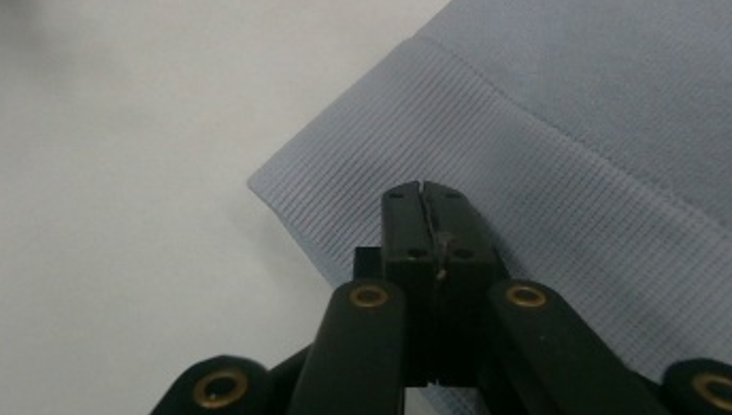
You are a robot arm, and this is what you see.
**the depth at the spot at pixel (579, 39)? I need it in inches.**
About 5.0 inches from the camera.

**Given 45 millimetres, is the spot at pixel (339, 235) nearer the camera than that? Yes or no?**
no

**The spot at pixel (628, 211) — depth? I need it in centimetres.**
Maybe 9.5 centimetres.

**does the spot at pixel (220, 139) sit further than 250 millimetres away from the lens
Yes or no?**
no

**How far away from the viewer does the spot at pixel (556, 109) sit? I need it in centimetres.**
Depth: 11.3 centimetres.

